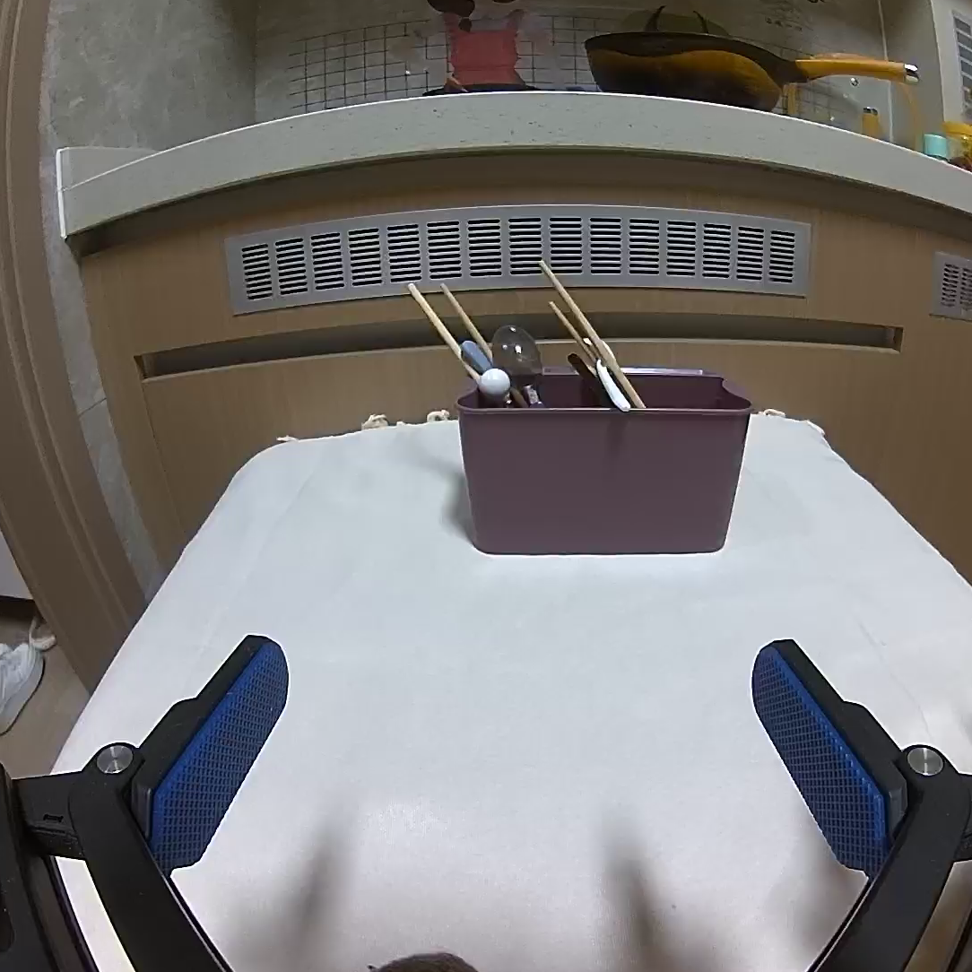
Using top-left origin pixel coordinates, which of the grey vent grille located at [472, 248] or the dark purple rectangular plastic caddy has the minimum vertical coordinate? The grey vent grille.
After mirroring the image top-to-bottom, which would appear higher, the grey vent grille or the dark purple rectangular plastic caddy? The dark purple rectangular plastic caddy.
